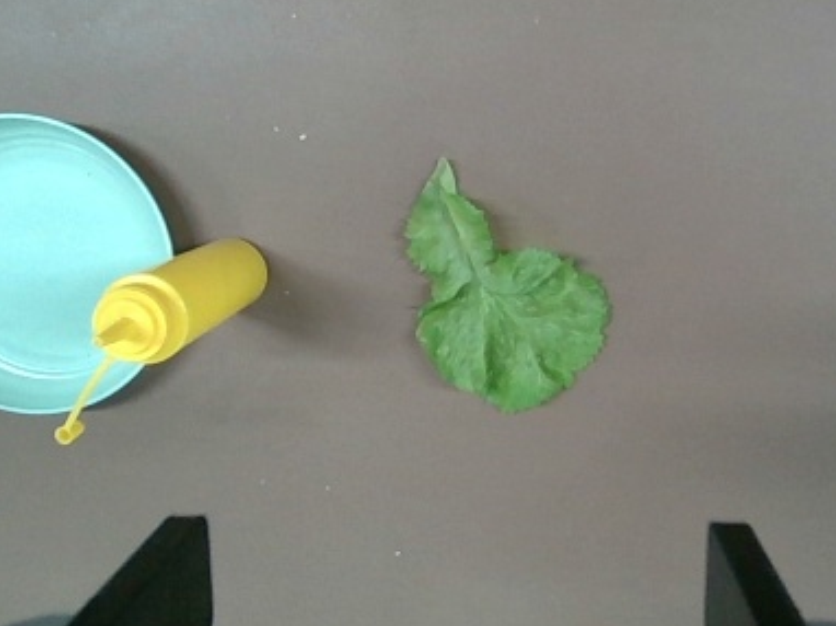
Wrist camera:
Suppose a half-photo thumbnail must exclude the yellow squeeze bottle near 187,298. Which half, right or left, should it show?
Right
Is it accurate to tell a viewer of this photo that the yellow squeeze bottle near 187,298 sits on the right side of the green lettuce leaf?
No
